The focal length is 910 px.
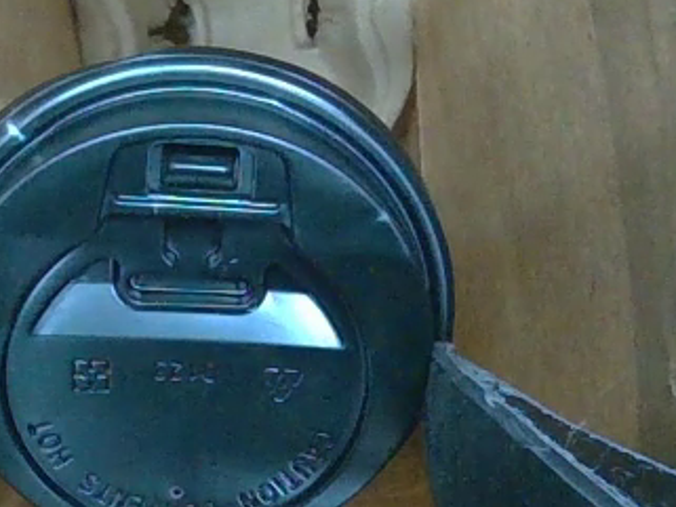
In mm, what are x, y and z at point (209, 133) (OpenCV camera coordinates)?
(-19, -17, 131)

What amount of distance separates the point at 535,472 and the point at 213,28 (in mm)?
189

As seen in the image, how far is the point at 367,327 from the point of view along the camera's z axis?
0.144m

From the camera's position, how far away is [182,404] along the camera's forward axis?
142 millimetres

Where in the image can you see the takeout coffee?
(188, 289)

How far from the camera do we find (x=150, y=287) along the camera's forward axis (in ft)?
0.446

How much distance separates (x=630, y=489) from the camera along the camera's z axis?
0.094 meters

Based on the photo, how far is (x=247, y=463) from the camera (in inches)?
5.81

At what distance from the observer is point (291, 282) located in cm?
14.0

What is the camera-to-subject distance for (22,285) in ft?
0.433

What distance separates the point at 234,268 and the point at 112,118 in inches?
1.13

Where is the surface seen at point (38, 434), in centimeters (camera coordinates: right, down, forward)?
(-4.8, 2.9, 13.9)

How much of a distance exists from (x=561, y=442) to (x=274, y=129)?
0.059m

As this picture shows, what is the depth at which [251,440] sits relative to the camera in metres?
0.146
